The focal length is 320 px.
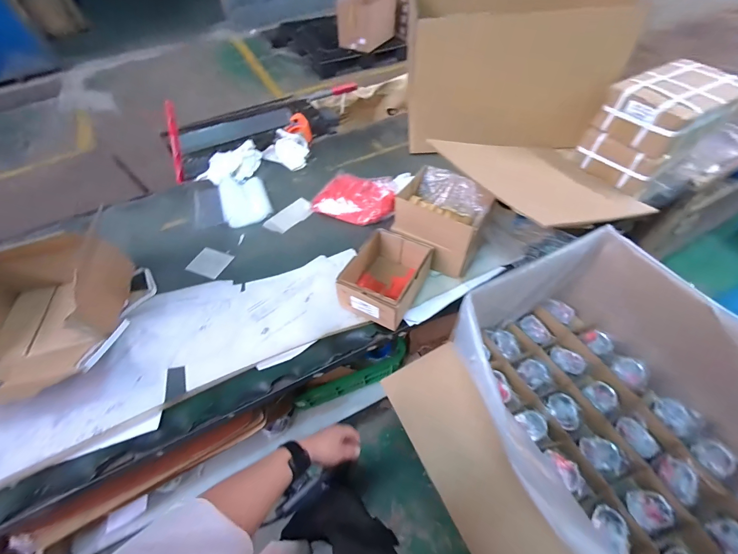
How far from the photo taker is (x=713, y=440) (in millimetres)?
646

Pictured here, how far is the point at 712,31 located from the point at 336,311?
2.410 metres

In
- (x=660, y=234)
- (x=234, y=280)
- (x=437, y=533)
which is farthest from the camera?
(x=660, y=234)

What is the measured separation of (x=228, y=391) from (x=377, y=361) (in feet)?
1.600

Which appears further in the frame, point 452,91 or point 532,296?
point 452,91

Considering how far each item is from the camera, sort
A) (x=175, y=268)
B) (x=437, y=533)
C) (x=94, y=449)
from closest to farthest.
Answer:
1. (x=94, y=449)
2. (x=175, y=268)
3. (x=437, y=533)

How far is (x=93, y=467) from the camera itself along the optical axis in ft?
1.947

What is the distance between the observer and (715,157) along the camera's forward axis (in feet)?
3.373

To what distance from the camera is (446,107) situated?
1035 millimetres

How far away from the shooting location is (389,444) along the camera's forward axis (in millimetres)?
1272

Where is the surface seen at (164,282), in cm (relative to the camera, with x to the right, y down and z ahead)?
(-59.0, 1.6, 92.2)

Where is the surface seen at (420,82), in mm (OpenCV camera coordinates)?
(161, -604, 992)

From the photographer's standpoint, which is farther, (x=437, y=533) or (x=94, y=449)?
(x=437, y=533)

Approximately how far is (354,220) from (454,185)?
0.988ft

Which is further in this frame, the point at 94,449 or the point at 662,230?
the point at 662,230

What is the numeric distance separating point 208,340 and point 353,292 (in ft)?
1.192

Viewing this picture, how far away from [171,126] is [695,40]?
99.44 inches

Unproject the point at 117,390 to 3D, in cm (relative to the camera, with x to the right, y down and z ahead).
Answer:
(-53.2, 24.0, 67.3)

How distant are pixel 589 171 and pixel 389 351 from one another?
2.741 ft

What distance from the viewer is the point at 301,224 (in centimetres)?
94.5

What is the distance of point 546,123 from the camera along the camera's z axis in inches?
40.21

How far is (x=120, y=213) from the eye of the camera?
3.405 feet

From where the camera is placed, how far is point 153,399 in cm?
65.2
